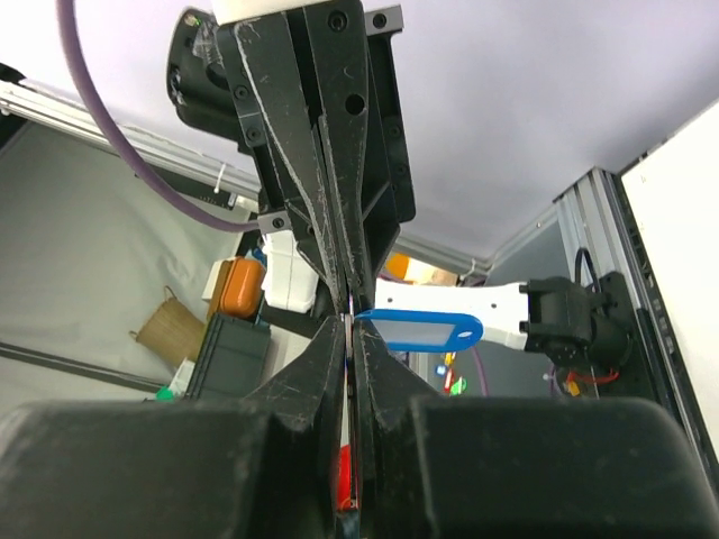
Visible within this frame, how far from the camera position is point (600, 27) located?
50.8cm

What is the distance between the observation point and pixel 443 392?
34.78 inches

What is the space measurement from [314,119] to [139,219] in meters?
2.979

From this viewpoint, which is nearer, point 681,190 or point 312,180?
point 312,180

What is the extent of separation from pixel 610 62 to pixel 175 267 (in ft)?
8.642

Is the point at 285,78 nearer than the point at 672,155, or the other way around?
the point at 285,78

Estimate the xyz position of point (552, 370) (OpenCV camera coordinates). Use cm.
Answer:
(27.8, 14.6, 62.8)

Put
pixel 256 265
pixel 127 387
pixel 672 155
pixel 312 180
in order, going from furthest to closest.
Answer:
pixel 256 265 → pixel 127 387 → pixel 672 155 → pixel 312 180

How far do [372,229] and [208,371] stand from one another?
2.156m

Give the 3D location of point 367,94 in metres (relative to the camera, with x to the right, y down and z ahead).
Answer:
(0.004, -0.068, 0.172)

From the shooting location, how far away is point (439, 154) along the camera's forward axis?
2.248ft

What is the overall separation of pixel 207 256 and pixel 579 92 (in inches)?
103.02

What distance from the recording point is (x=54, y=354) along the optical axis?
7.335 feet

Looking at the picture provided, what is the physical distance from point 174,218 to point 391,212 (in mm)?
2984

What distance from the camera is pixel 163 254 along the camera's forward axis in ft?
9.015

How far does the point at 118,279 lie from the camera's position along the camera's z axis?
2553 millimetres

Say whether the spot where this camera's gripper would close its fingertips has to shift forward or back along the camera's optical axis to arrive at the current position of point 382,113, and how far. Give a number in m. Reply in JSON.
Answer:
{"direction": "forward", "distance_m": 0.058}

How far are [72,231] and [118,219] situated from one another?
26.3 centimetres

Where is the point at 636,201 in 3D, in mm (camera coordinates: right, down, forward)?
(377, -90, 591)

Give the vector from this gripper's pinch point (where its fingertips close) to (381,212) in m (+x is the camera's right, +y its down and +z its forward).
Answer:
(0.014, -0.045, 0.062)

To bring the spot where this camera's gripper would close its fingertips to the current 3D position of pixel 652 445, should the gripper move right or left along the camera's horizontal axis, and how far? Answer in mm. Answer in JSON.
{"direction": "right", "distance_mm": 24}

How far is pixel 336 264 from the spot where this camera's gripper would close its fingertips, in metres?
0.021

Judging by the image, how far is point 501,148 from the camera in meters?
0.665

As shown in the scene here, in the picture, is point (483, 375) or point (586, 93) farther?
point (483, 375)

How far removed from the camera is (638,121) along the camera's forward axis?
1.965 ft

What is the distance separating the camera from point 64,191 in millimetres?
2720

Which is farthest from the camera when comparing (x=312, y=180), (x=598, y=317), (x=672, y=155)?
(x=672, y=155)
